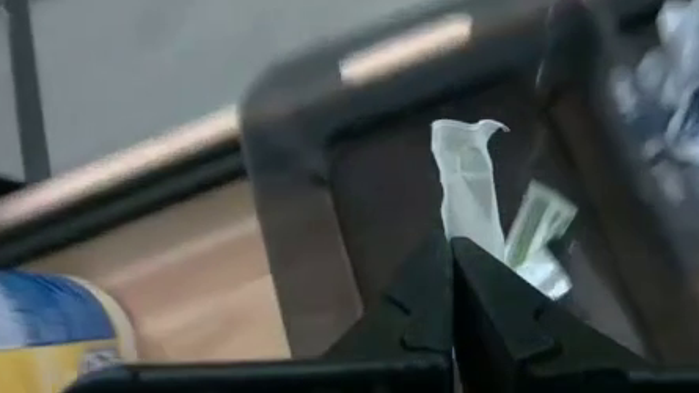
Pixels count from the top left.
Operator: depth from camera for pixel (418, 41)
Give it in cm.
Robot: 20.0
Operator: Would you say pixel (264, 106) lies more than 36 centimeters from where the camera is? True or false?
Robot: False.
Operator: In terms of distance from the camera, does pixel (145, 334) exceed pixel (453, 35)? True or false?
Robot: True.
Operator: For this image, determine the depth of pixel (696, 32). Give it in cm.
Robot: 20.4
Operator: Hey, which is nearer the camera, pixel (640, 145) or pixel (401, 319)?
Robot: pixel (401, 319)
